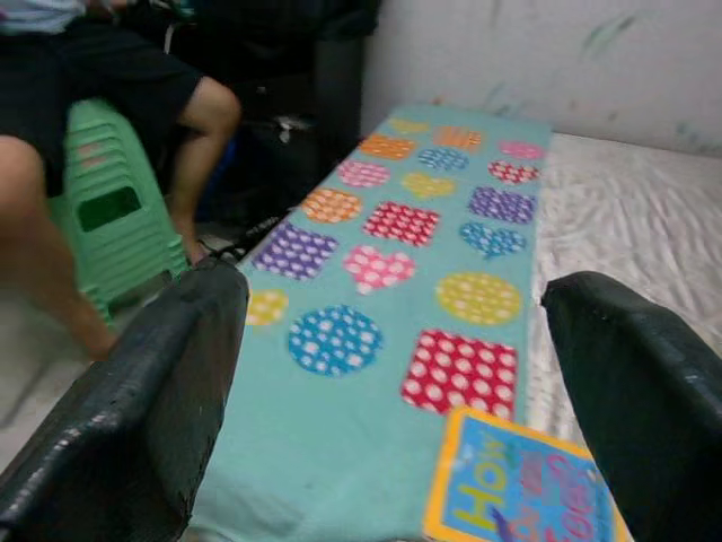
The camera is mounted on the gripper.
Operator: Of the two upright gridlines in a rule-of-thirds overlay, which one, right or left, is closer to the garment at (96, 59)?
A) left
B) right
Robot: A
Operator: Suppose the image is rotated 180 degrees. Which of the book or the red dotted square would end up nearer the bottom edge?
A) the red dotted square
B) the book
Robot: A
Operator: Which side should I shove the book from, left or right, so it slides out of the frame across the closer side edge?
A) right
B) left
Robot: B
